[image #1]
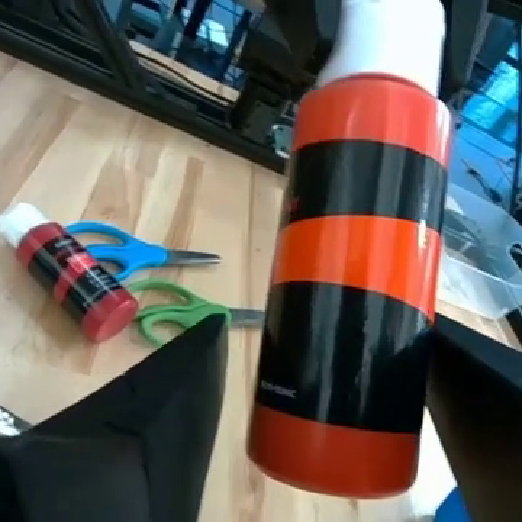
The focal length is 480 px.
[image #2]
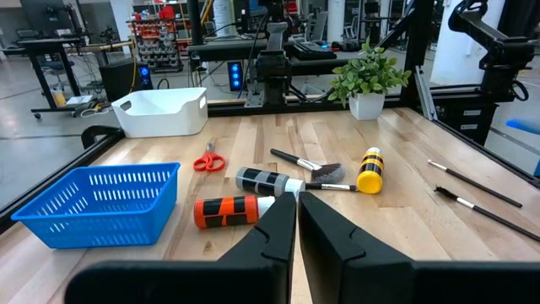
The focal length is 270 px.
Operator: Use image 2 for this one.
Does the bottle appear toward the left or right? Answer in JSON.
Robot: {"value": "right"}
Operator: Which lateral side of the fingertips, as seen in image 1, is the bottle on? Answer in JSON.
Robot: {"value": "left"}
